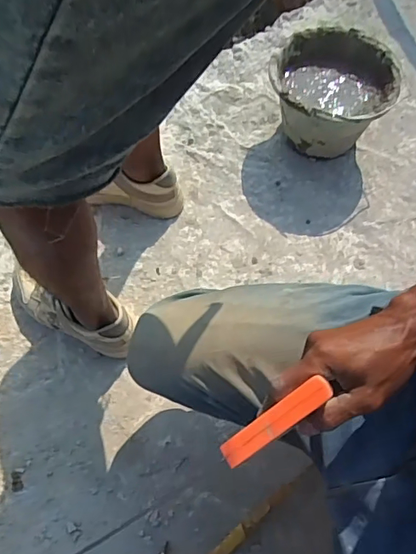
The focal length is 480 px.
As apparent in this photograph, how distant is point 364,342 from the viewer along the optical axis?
40.2 centimetres

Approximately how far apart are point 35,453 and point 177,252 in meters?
0.422

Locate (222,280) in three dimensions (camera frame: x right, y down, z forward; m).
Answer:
(0.028, 0.007, 0.909)

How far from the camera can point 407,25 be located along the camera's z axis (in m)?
1.207

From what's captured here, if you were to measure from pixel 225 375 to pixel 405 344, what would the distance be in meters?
0.231

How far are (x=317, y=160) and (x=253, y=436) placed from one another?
2.498 ft

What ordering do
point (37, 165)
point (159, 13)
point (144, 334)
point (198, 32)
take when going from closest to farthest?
point (159, 13)
point (198, 32)
point (37, 165)
point (144, 334)

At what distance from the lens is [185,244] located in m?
0.942

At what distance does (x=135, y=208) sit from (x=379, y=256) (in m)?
0.487

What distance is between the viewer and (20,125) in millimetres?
359

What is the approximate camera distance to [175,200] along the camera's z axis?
0.953 meters

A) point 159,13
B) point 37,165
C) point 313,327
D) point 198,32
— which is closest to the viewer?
point 159,13

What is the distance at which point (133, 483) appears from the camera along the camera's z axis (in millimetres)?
748

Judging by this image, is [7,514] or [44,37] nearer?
[44,37]

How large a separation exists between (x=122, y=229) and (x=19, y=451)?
43.2 centimetres

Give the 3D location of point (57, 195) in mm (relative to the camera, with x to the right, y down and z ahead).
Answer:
(-134, -72, 449)

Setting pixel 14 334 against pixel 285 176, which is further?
pixel 285 176

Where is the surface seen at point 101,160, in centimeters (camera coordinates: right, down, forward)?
(-8.7, -9.6, 41.3)

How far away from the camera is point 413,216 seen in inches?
38.03

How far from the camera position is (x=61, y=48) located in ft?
0.953

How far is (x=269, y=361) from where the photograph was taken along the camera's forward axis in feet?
1.819

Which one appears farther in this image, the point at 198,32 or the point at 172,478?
the point at 172,478

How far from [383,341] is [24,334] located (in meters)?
0.664
